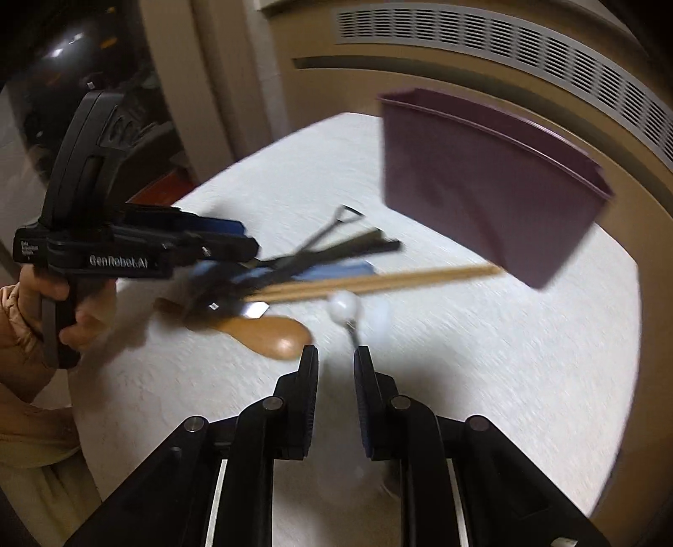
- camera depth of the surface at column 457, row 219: 7.6 in
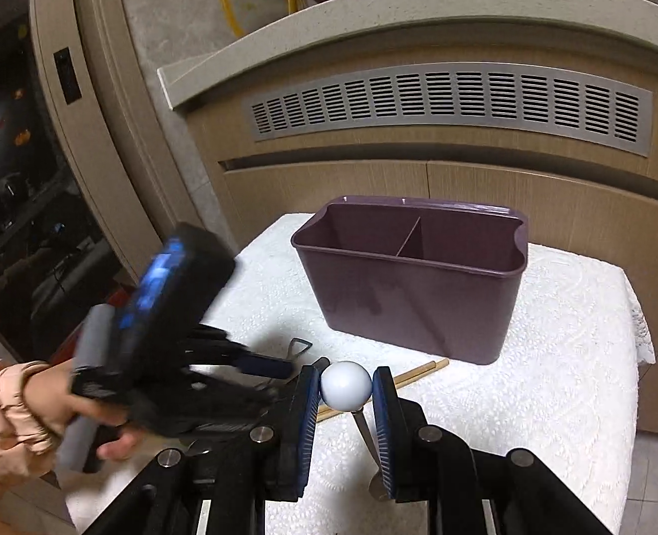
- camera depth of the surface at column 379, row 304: 9.8 in
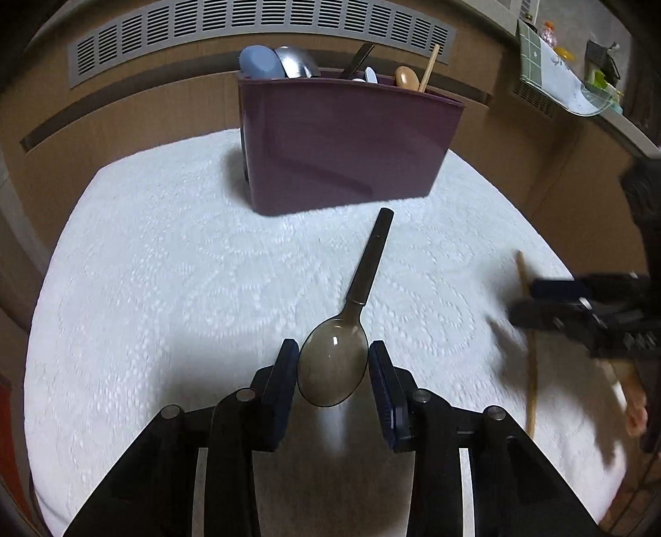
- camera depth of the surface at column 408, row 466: 3.6 in
